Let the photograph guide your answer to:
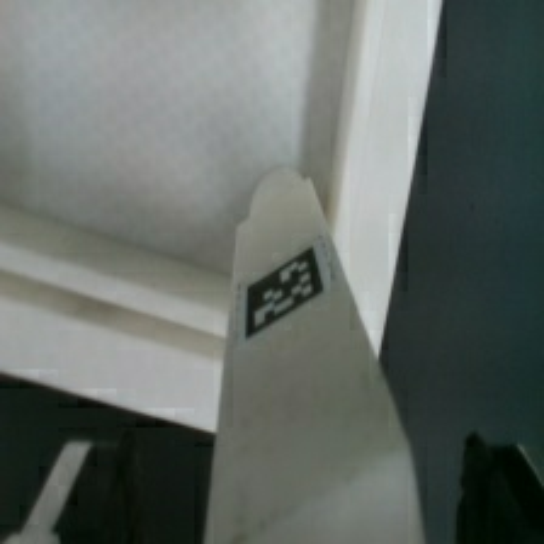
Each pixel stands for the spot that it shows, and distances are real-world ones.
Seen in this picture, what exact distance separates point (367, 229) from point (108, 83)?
118 mm

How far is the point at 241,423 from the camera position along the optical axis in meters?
0.072

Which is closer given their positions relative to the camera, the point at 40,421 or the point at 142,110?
the point at 142,110

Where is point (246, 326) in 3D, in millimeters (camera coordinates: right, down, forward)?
(-7, 8, 96)

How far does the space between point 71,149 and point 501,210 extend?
0.202 metres

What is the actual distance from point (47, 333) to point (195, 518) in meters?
0.096

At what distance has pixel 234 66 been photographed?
169 mm

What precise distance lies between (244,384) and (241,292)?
33mm

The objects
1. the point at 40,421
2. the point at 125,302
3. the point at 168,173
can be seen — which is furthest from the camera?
the point at 40,421

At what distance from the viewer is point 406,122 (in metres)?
0.151

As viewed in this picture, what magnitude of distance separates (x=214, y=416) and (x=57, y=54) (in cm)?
11.1

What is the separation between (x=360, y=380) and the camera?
6.8cm

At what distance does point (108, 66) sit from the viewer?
0.167 meters

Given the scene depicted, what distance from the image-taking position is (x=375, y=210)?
0.514ft

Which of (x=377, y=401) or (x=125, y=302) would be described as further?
(x=125, y=302)

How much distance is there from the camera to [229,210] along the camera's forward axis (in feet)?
0.584

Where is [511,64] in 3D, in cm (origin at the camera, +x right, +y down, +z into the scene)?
(10.7, -5.2, 17.5)

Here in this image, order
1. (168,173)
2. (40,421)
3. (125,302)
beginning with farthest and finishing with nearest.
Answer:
1. (40,421)
2. (168,173)
3. (125,302)

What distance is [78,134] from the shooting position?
0.562 feet

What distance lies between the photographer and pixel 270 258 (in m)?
0.119

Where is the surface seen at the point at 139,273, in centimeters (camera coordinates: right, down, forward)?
(-5.7, 0.1, 16.1)

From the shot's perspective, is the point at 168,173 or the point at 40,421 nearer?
the point at 168,173

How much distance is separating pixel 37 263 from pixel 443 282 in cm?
18.2
